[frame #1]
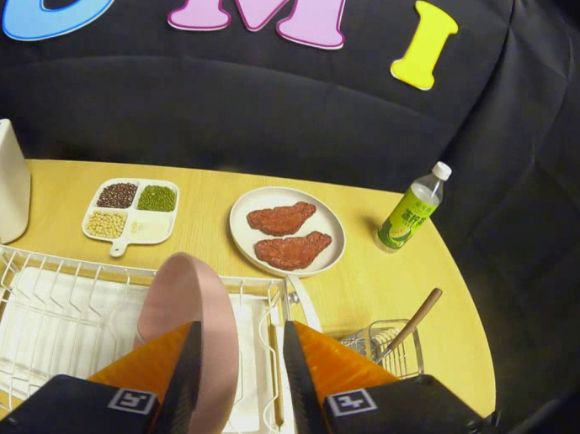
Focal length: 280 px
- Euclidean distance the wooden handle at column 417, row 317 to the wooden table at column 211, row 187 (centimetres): 42.6
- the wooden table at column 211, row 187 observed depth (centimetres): 50.6
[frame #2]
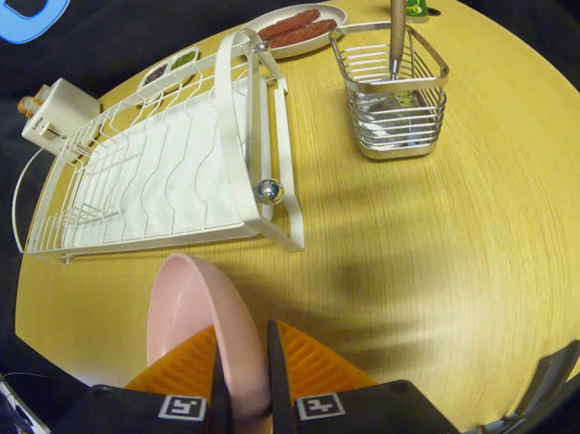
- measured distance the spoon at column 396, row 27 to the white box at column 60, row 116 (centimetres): 57.4
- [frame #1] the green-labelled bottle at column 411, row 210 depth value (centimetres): 42.9
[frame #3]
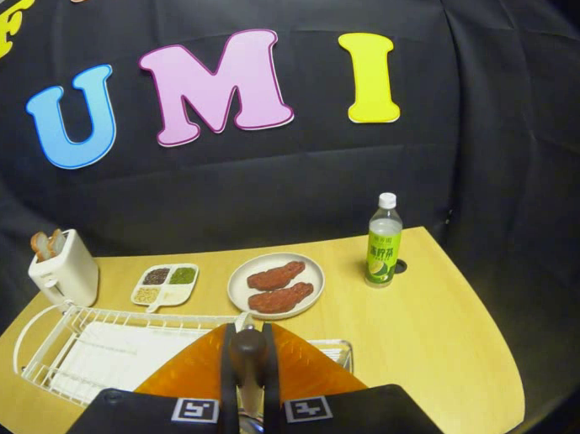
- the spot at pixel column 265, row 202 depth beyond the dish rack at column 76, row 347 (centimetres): 34.4
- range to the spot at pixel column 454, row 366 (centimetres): 30.6
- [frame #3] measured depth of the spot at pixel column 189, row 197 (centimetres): 69.1
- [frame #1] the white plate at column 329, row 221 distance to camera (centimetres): 49.1
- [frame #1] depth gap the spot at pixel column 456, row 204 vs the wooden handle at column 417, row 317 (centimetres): 55.0
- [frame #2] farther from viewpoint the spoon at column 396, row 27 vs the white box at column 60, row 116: white box
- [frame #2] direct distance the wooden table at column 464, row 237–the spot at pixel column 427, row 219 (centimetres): 3.6
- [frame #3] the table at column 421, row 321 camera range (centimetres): 41.0
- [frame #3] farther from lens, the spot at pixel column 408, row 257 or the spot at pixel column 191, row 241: spot at pixel column 191, row 241
